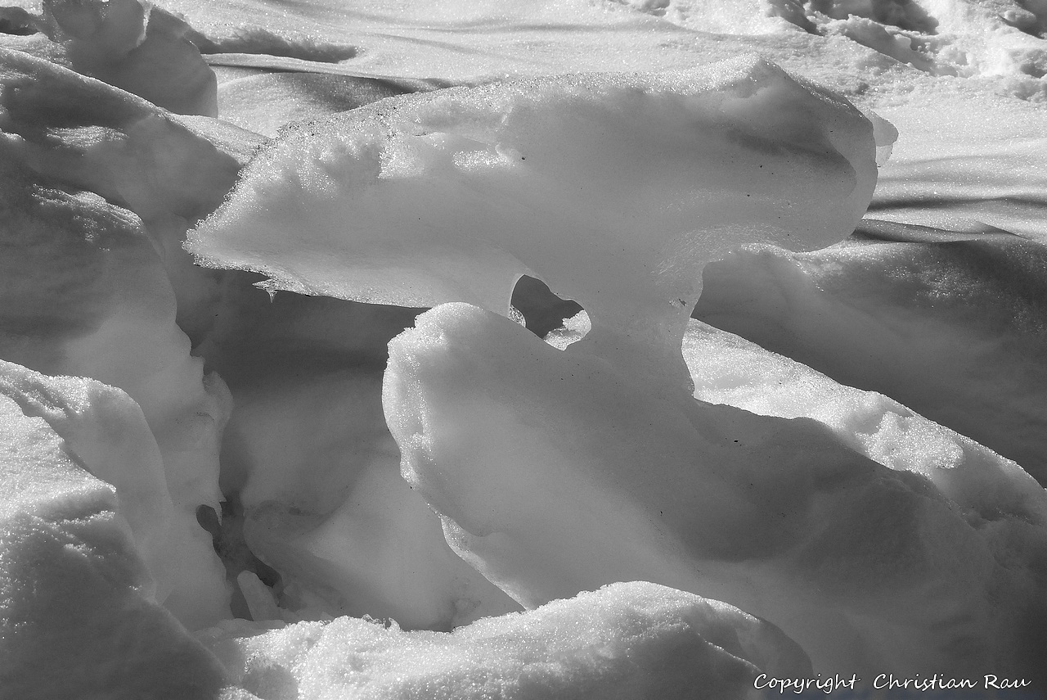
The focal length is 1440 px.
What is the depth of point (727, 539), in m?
0.725
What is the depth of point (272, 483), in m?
0.824
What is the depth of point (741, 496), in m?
0.735
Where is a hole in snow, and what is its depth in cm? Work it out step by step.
Location: (541, 306)
Endpoints: (514, 287), (563, 321)
Apparent size = √((563 − 514)² + (321 − 287)²) = 60 px
Actual size ≈ 4.0 cm
Distance = focal length × actual size ÷ apparent size = 1440 × 4.0 ÷ 60 = 96.0 cm
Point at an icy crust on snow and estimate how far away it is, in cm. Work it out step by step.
Location: (553, 194)
Endpoints: (191, 236), (872, 163)
Apparent size = √((872 − 191)² + (236 − 163)²) = 685 px
Actual size ≈ 35.2 cm
Distance = focal length × actual size ÷ apparent size = 1440 × 35.2 ÷ 685 = 74.0 cm
